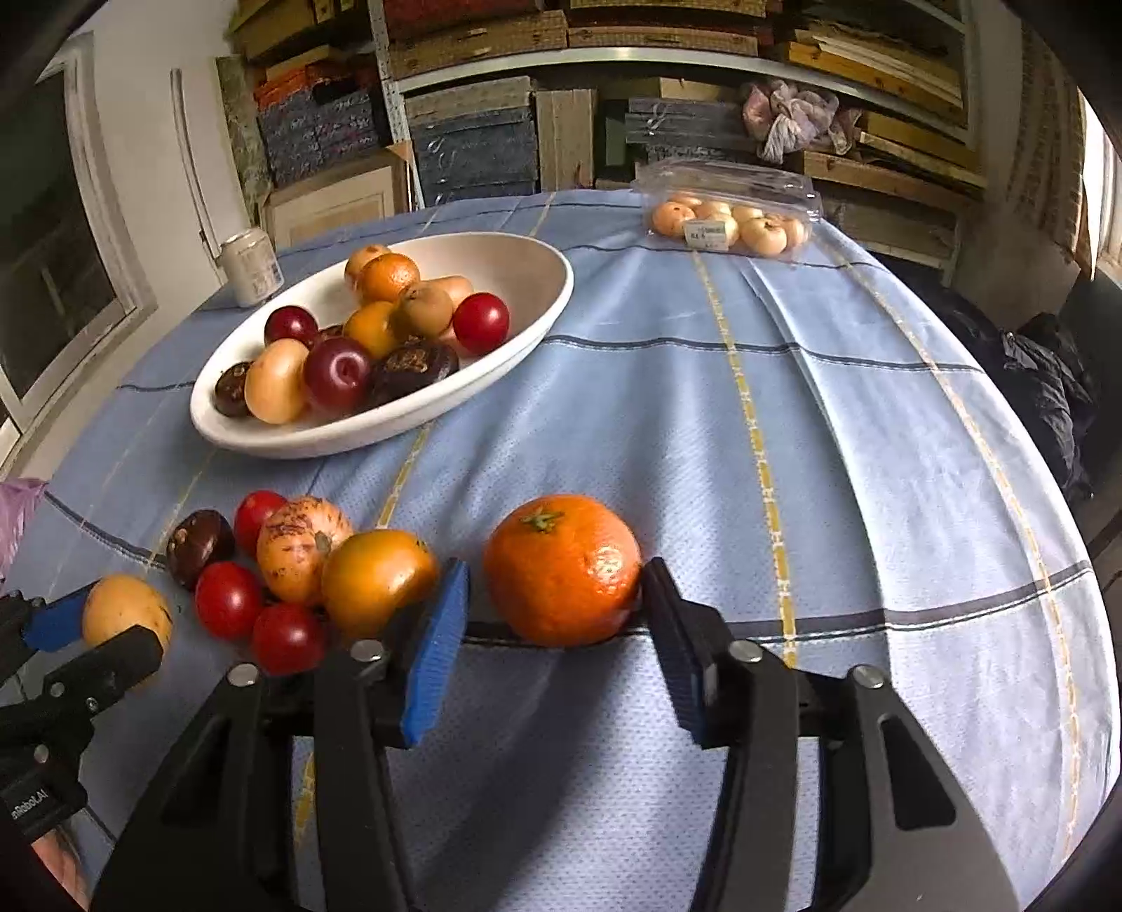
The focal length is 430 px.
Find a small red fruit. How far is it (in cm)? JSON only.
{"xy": [259, 504], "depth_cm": 14.3}
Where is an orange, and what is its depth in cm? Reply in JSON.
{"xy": [562, 562], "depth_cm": 10.8}
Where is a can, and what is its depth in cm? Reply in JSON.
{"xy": [247, 257], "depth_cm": 34.9}
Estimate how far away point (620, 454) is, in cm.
17.9
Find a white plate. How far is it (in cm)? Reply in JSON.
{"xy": [527, 273], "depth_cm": 27.3}
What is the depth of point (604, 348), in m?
0.234
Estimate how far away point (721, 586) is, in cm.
13.4
